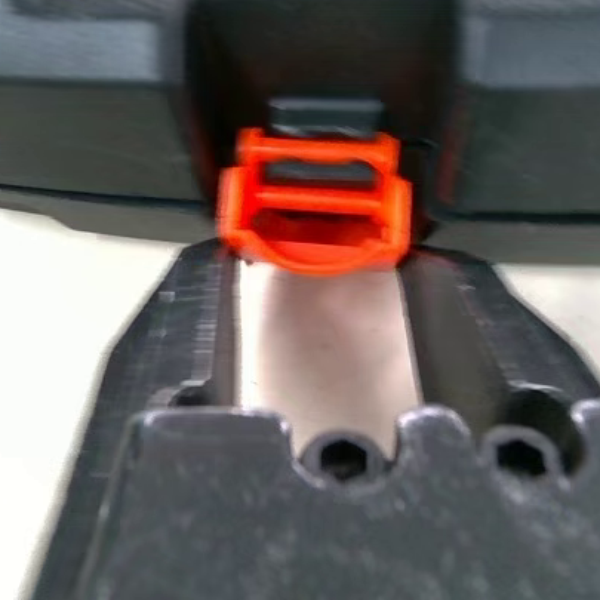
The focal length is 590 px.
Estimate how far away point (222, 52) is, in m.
0.082
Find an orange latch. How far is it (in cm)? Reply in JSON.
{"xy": [310, 228], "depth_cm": 9.5}
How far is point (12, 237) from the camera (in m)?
0.135
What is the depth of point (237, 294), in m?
0.088
